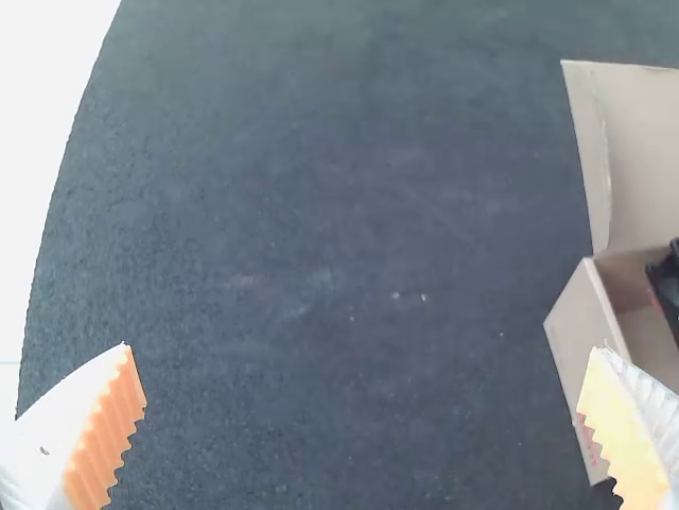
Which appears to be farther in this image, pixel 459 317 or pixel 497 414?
pixel 459 317

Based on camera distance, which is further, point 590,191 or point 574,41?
point 574,41

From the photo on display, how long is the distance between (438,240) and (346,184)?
0.088 meters

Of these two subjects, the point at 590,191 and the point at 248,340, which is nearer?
the point at 590,191

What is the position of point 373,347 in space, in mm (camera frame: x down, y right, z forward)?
(55, 5, 391)

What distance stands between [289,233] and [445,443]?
19.3 cm

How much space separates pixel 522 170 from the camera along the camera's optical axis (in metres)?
0.488

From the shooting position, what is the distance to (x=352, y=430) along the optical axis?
359mm

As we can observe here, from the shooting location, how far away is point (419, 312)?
40.7 centimetres

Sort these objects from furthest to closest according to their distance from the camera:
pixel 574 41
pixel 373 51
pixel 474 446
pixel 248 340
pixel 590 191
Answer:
pixel 574 41, pixel 373 51, pixel 248 340, pixel 474 446, pixel 590 191

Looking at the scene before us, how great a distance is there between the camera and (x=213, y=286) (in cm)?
40.9

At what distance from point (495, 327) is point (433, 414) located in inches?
3.16

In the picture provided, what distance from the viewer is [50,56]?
1.875 ft

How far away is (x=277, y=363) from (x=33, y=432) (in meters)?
0.290

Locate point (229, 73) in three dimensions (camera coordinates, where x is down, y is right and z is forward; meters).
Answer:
(-0.190, -0.135, 0.541)

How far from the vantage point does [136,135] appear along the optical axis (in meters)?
0.489

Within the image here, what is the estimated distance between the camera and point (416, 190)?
1.533ft

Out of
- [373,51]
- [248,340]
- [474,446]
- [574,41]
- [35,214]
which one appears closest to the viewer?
[474,446]

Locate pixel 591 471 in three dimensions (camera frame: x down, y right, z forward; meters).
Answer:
(0.136, 0.150, 0.340)

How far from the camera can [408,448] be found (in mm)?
354

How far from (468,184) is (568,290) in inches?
5.83

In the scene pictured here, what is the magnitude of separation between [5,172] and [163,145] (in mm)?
180

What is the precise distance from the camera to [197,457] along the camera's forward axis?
1.120ft
